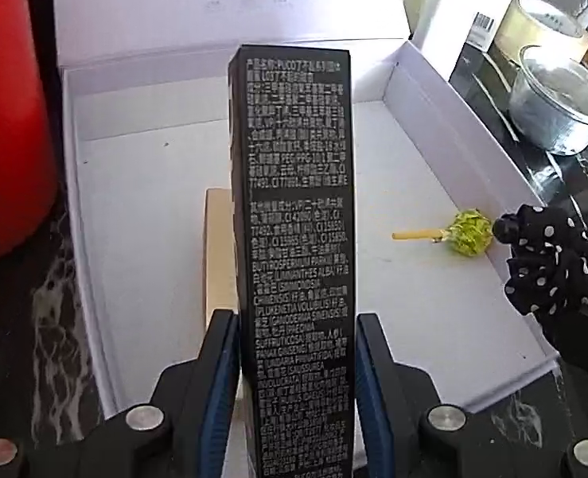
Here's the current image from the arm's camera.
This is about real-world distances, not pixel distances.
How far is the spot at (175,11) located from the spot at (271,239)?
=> 0.203 metres.
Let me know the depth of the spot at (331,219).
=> 0.105 metres.
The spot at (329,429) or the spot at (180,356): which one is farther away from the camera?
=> The spot at (180,356).
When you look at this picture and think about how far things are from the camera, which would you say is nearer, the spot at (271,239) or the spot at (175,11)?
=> The spot at (271,239).
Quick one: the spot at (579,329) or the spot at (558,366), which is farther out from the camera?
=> The spot at (558,366).
